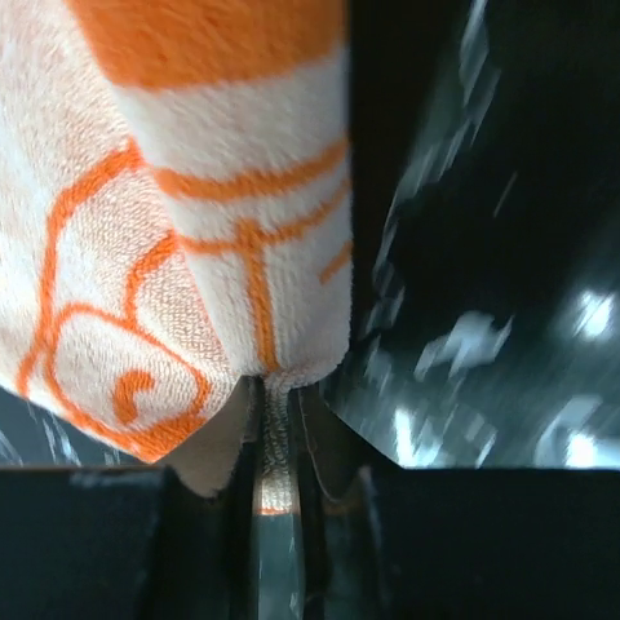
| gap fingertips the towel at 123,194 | 6.7 cm |
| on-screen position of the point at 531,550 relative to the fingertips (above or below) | below |
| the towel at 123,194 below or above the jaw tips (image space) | above |
